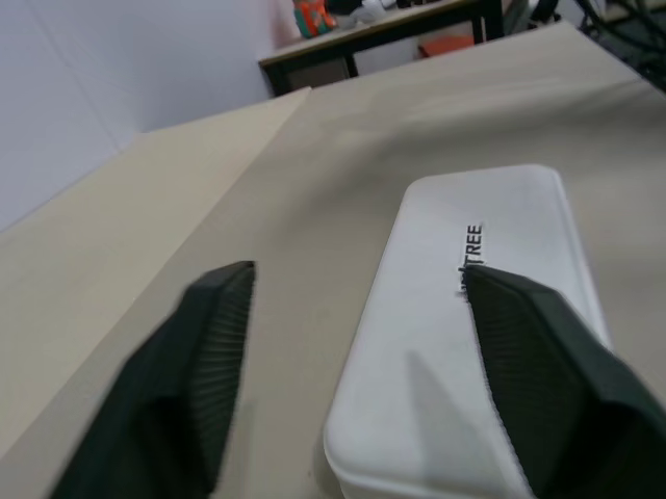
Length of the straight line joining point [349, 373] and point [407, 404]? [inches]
1.0in.

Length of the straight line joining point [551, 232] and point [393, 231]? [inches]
3.0in.

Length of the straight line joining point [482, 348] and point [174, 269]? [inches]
11.3in.

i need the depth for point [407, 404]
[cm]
13.1cm.

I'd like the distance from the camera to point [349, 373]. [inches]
5.9in.

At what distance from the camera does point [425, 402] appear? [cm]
12.9cm.

